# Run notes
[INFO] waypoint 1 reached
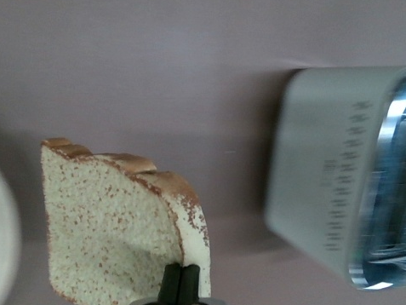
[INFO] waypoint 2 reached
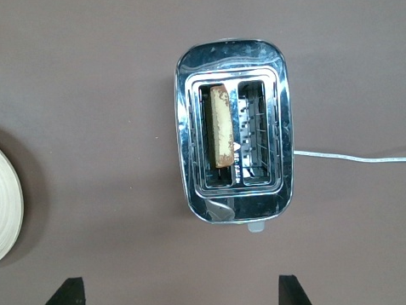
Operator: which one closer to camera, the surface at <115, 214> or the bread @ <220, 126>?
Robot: bread @ <220, 126>
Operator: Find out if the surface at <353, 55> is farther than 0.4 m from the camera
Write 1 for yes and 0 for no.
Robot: 1
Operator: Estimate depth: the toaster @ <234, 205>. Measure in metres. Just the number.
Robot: 0.450
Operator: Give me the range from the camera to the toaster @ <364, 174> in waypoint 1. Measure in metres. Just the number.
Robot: 0.332
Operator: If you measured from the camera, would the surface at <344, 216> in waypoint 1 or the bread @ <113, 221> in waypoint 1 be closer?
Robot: bread @ <113, 221> in waypoint 1
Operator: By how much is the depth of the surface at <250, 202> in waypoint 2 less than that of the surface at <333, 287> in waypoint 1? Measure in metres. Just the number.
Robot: 0.157
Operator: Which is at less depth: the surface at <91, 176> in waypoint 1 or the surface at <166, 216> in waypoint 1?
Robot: surface at <166, 216> in waypoint 1
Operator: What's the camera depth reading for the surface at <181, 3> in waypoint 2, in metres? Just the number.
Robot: 0.602
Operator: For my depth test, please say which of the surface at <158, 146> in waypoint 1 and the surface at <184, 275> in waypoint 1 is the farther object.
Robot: surface at <158, 146> in waypoint 1
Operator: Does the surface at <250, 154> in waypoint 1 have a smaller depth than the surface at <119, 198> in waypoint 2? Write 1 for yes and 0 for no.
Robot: 1
